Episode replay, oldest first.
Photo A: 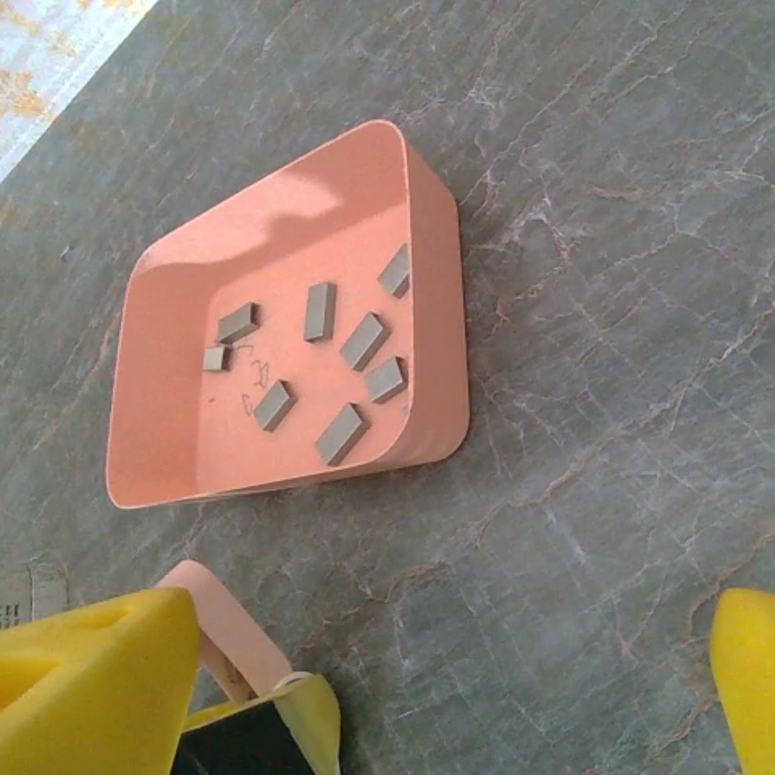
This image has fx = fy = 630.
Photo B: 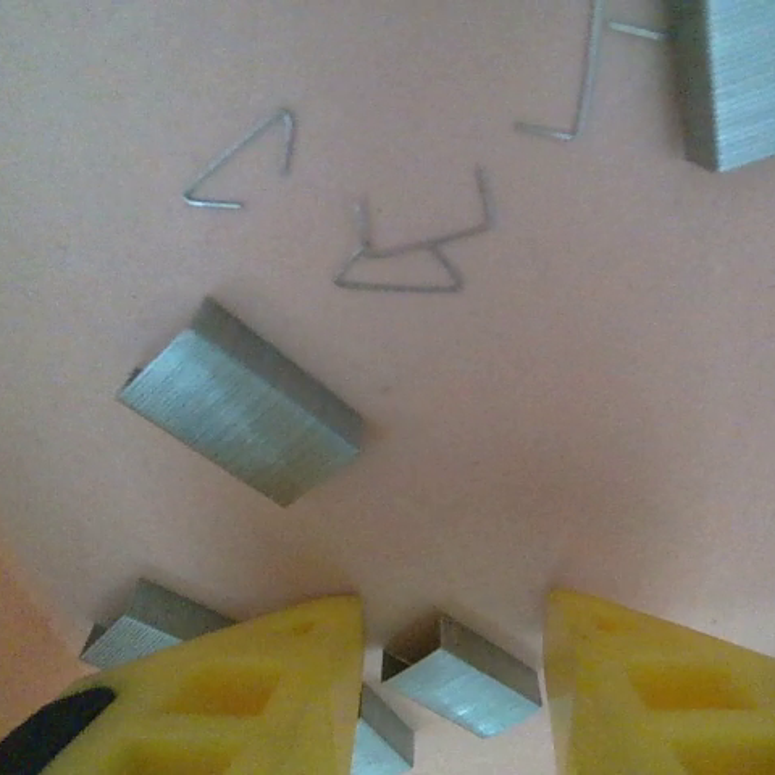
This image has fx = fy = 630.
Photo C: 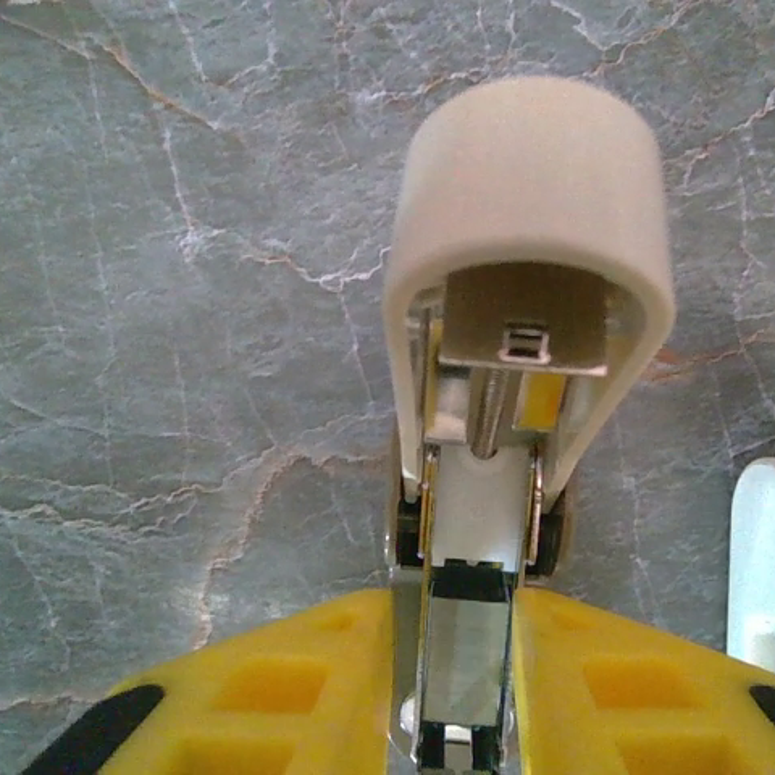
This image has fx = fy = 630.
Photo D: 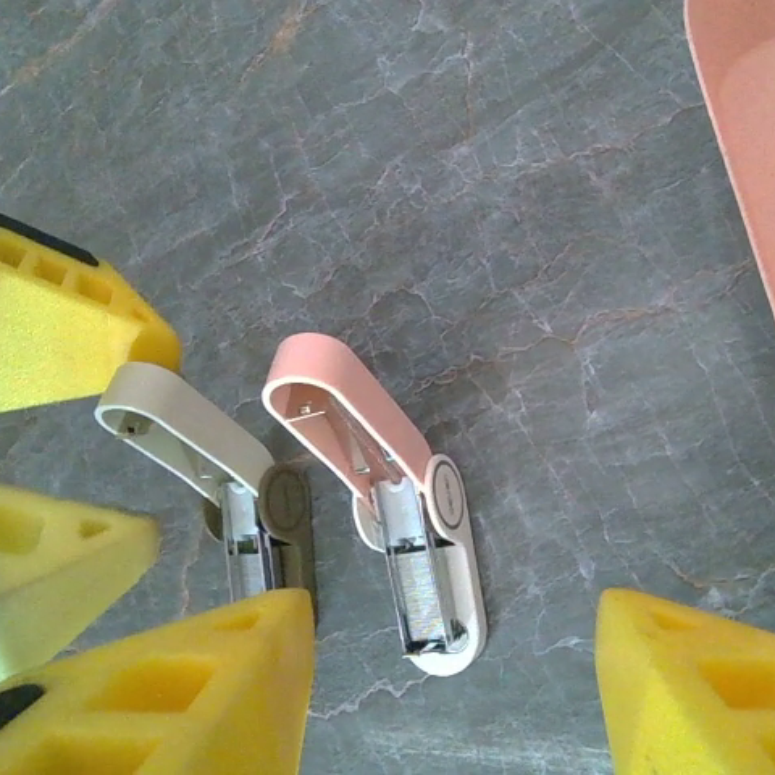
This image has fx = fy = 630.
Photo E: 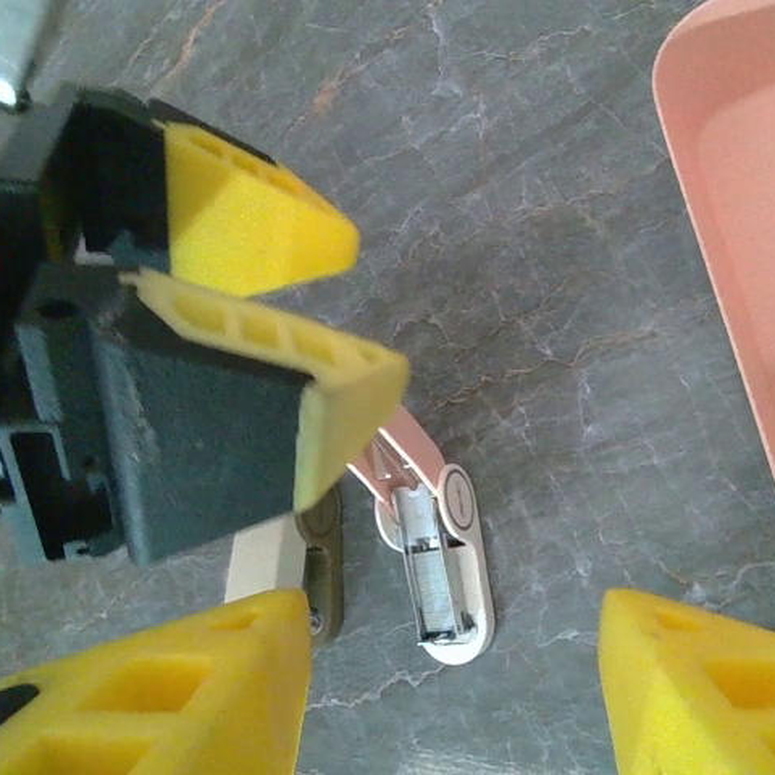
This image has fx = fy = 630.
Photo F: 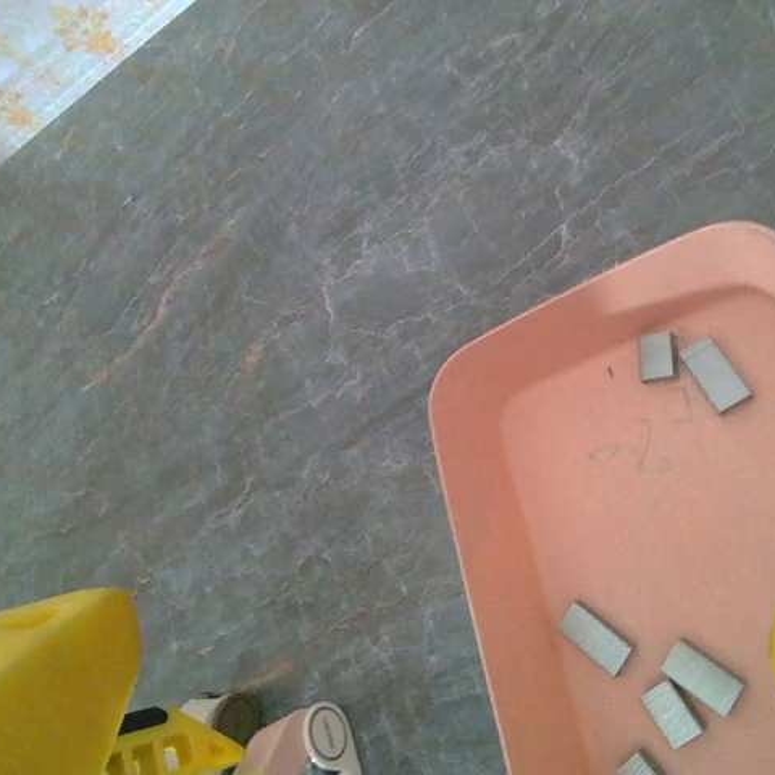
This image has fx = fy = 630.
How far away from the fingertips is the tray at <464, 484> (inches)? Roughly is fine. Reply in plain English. The gap is 5 inches.
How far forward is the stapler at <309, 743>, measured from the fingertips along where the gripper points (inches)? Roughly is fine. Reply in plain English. That'd be 4 inches.
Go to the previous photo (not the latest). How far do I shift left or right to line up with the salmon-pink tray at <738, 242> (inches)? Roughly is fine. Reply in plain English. My estimate is 4 inches to the right.
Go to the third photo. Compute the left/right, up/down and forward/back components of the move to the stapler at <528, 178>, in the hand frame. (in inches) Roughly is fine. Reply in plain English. The fingertips need to go 0 inches to the right, 3 inches up and 1 inch back.
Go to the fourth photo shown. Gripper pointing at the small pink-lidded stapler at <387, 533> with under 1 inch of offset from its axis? Nope
